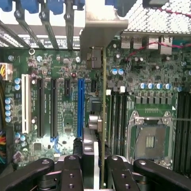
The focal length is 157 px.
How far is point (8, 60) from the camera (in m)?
0.232
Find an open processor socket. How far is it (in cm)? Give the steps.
Location: (151, 137)
Edges: (127, 136), (172, 136)
Size in pixels = 172 - 127 = 45 px
Real size ≈ 7.7 cm
Depth = focal length * real size / size in pixels = 157 * 7.7 / 45 = 26.9 cm
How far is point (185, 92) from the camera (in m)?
0.245
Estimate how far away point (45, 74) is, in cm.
23.7
